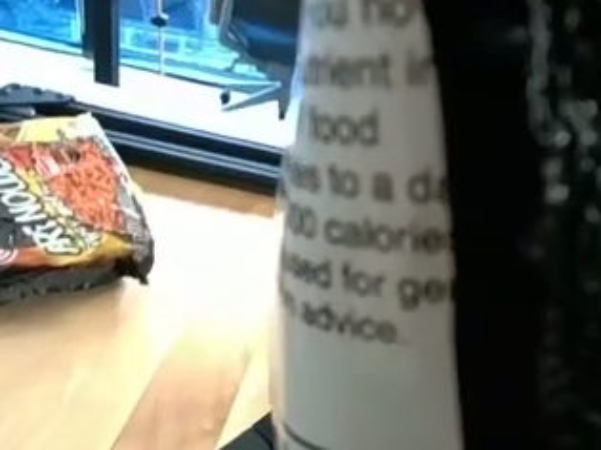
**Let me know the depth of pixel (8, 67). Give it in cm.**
The camera is 318.1 centimetres from pixel (8, 67).

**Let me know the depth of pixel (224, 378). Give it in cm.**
The camera is 36.3 centimetres from pixel (224, 378).

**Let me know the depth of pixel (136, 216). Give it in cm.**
The camera is 43.4 centimetres from pixel (136, 216).

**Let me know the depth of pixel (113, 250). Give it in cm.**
The camera is 41.1 centimetres from pixel (113, 250).

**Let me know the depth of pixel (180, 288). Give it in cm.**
The camera is 43.5 centimetres from pixel (180, 288).

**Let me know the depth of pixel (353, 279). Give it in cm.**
The camera is 4.9 centimetres from pixel (353, 279).

